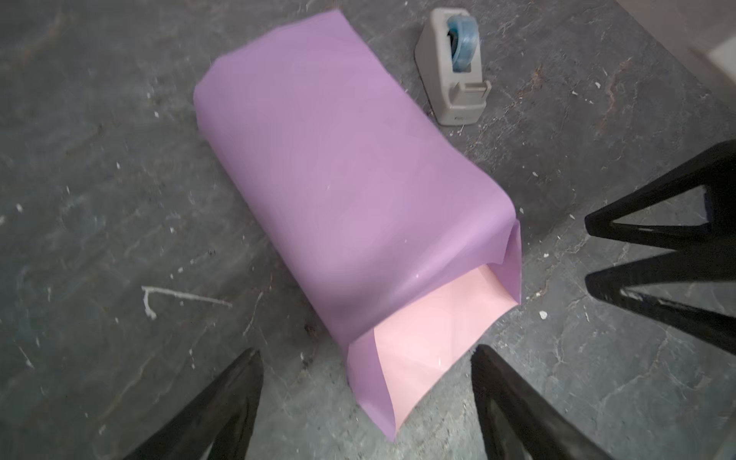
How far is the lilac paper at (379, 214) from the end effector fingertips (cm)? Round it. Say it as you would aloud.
nine centimetres

